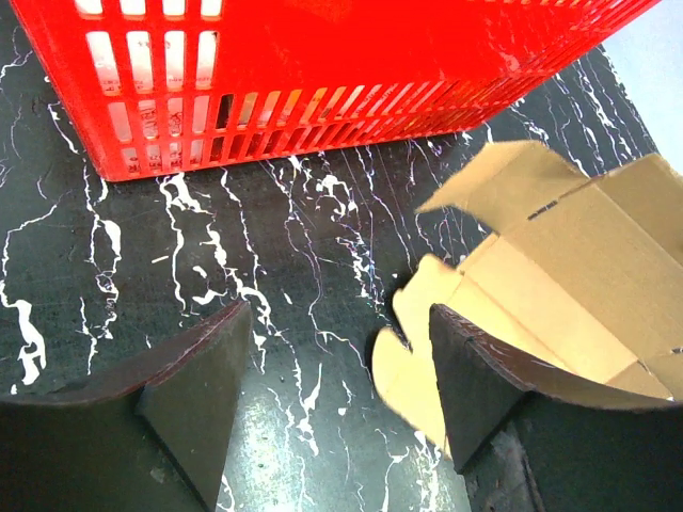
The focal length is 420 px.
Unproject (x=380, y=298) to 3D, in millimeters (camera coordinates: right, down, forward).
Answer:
(32, 33, 361)

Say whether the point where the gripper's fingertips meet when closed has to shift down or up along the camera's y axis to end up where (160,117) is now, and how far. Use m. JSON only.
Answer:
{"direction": "up", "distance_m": 0.101}

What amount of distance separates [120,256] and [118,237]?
1.4 cm

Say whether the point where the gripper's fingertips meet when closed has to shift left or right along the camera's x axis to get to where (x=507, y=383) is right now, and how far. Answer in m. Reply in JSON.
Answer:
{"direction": "right", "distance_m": 0.034}

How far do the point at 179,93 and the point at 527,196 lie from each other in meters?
0.26

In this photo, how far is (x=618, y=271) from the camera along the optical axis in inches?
12.86

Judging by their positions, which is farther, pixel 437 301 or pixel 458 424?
pixel 437 301

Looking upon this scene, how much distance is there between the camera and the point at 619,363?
0.38 metres

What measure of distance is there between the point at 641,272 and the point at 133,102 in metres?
0.36

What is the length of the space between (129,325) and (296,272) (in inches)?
4.96

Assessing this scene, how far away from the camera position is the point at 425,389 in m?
0.34

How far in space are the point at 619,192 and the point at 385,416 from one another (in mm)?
235

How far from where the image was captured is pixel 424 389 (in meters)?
0.34

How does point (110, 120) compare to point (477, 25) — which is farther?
point (477, 25)

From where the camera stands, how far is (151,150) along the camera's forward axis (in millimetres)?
273

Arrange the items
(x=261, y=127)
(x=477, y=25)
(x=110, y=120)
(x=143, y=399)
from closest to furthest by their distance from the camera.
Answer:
(x=143, y=399) < (x=110, y=120) < (x=477, y=25) < (x=261, y=127)

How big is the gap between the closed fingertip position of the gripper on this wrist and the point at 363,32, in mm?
160

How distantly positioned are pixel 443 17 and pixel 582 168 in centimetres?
40.2

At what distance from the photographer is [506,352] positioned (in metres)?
0.10

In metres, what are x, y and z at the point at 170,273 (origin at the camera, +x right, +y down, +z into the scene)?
(-0.125, 0.010, 0.299)

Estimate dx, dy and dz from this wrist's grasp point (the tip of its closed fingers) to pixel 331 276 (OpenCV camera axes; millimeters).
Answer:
(-8, -5, 200)

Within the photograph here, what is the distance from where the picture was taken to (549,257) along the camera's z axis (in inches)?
14.21

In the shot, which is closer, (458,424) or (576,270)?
(458,424)

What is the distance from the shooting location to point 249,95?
25.0 centimetres

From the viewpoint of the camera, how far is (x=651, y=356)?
14.13 inches

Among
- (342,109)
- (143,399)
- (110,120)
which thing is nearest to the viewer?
(143,399)

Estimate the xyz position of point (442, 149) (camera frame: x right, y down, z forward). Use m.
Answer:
(0.108, -0.119, 0.451)
